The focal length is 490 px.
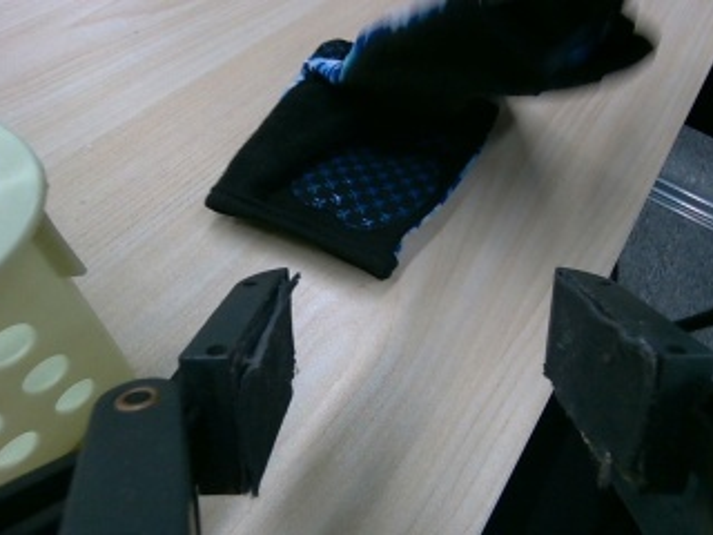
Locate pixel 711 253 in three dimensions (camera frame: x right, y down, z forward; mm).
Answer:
(770, -32, 999)

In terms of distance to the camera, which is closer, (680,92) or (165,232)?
(165,232)

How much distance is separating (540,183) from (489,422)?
10.6 cm

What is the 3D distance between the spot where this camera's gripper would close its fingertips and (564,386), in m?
0.04

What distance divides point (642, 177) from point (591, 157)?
0.02 m

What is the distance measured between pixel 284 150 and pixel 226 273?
1.97 inches

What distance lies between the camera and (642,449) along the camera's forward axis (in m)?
0.07

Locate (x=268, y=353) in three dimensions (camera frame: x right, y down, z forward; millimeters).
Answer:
(-15, 14, 82)

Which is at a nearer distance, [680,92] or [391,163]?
[391,163]

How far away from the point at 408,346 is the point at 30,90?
7.38 inches

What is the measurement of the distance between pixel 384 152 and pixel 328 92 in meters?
0.03

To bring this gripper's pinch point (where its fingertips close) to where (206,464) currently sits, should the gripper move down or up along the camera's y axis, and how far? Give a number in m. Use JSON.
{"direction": "down", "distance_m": 0.022}

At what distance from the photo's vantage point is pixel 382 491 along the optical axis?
12.9 cm

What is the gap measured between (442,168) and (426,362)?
7.8 centimetres

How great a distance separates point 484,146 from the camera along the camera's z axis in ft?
0.68

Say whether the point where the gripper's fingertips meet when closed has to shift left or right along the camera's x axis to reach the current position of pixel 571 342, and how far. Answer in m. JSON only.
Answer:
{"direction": "right", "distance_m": 0.023}

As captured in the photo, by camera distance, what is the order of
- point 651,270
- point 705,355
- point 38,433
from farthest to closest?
1. point 651,270
2. point 38,433
3. point 705,355

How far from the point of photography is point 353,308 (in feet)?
0.53

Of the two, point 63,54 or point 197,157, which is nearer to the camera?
point 197,157

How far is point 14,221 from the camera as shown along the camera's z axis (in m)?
0.07

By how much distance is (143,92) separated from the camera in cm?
21.1

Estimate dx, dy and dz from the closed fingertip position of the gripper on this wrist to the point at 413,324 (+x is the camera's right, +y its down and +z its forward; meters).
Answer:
(0.003, 0.011, 0.045)

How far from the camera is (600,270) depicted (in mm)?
175

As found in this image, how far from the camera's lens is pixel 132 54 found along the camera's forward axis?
0.736ft

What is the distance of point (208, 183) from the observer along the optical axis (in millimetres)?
185

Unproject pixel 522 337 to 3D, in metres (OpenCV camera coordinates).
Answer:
(0.055, 0.023, 0.158)

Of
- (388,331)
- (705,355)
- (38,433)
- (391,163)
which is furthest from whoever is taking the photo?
(391,163)
